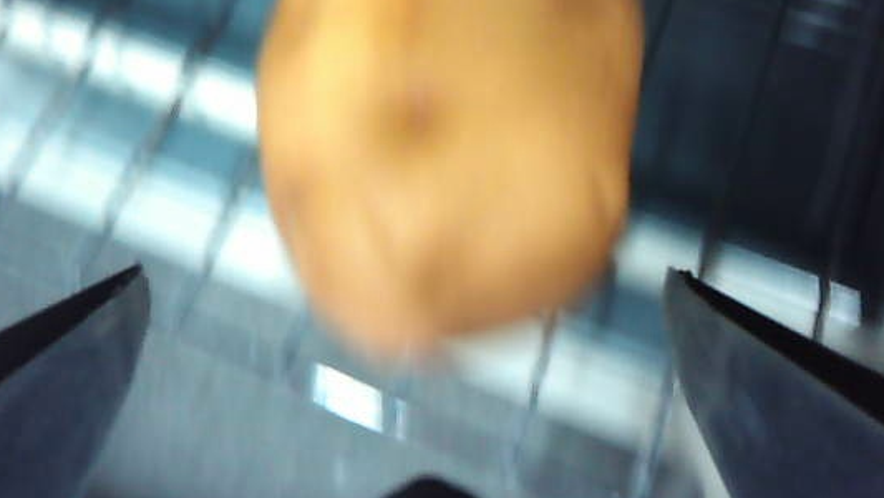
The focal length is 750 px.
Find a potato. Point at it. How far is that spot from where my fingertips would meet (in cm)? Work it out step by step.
Where the fingertips would meet: pixel (418, 286), depth ~ 13.4 cm
Potato: pixel (451, 57), depth ~ 10.7 cm
Ahead = object depth - fingertip depth = 10.7 - 13.4 = -2.7 cm
Right of the fingertips ~ 0.5 cm
Down from the fingertips ~ -3.8 cm
Straight-line distance = sqrt(ahead**2 + right**2 + down**2) = sqrt((-2.7)**2 + 0.5**2 + (-3.8)**2) = 4.7 cm
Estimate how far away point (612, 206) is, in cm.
11.1
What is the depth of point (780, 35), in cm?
22.0
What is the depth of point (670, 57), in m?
0.220
